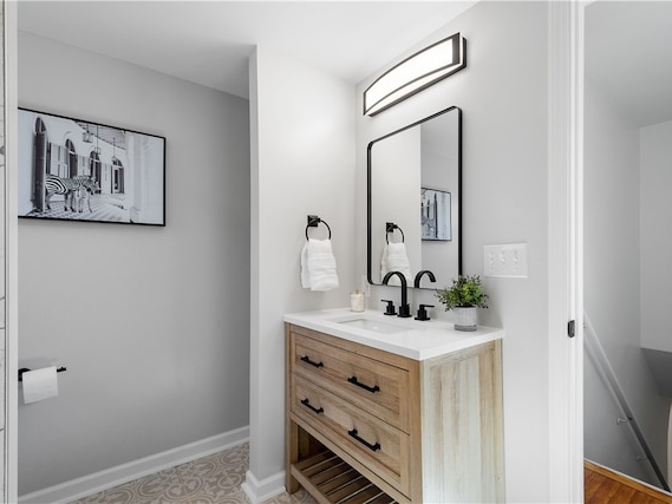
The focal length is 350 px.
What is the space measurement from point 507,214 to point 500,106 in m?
0.45

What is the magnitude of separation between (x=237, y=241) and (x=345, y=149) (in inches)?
37.0

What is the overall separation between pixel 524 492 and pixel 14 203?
1880 millimetres

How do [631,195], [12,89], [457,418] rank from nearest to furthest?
[12,89] < [457,418] < [631,195]

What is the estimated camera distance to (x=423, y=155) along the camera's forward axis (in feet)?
5.67

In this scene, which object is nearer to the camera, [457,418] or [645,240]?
[457,418]

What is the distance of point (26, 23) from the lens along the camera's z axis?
169 cm

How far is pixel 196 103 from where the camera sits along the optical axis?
2239 millimetres

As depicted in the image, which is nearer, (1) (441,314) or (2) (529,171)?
(2) (529,171)

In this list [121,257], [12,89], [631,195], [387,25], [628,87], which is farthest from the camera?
[631,195]

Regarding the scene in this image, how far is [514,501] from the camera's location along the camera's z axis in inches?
53.6

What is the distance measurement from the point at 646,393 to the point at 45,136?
185 inches

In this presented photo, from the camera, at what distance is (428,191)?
1699 mm

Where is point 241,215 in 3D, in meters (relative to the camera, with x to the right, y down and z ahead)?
(-0.63, -0.25, 2.40)

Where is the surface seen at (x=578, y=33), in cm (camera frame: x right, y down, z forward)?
(89, -80, 124)

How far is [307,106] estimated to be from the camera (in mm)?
2001

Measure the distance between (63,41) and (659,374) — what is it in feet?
16.6

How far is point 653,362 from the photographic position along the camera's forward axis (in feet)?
9.99

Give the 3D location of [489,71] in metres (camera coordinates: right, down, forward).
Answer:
(0.66, -0.77, 1.45)

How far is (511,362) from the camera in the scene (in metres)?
1.36

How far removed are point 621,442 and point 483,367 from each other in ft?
6.85

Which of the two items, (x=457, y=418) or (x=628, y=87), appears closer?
(x=457, y=418)

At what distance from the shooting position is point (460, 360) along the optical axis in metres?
1.24
